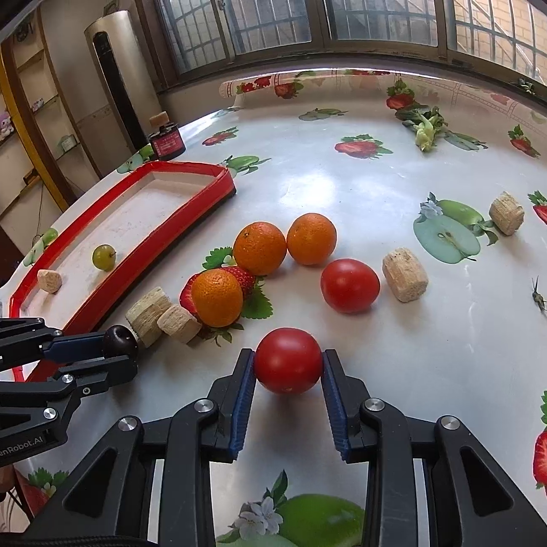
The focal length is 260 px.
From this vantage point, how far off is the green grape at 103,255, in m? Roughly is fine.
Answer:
0.21 metres
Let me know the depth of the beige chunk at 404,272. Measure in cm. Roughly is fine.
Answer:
14 centimetres
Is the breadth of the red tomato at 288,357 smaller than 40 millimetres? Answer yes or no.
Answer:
Yes
